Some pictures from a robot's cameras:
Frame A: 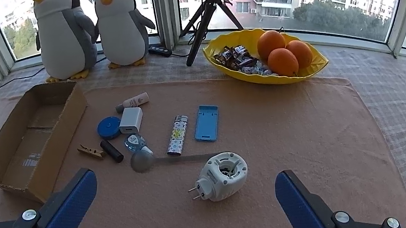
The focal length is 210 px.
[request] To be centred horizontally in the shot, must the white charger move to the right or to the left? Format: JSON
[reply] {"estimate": "right"}
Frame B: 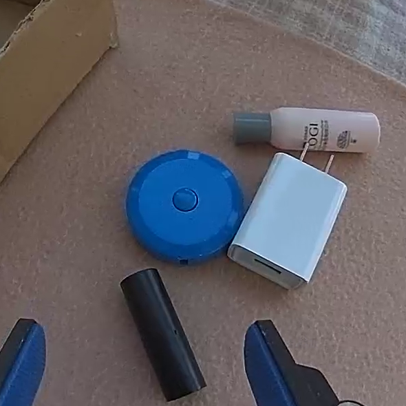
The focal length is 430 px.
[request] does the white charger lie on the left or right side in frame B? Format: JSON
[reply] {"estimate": "right"}
